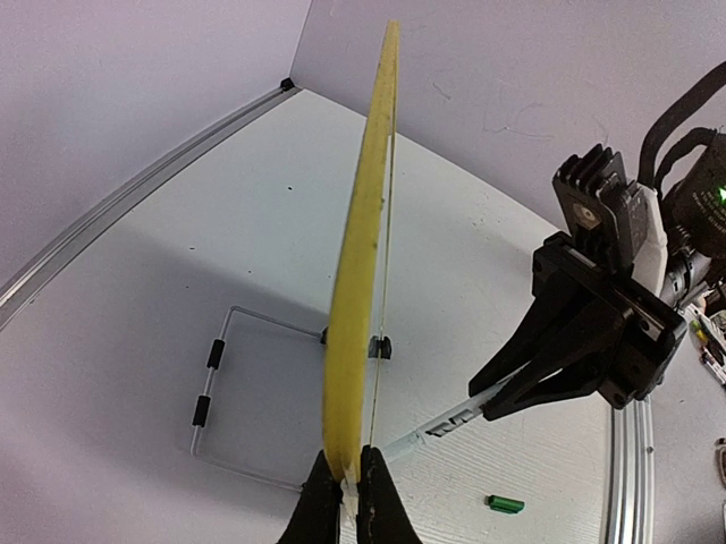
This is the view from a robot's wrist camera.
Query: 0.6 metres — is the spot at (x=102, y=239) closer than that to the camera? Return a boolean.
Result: true
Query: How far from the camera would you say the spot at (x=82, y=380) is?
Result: 28.3 centimetres
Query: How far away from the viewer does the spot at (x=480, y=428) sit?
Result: 38.1 centimetres
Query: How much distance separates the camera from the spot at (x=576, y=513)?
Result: 33.8 centimetres
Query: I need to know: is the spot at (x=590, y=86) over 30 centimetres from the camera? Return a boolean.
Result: true
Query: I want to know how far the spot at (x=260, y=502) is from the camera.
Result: 27.6 centimetres
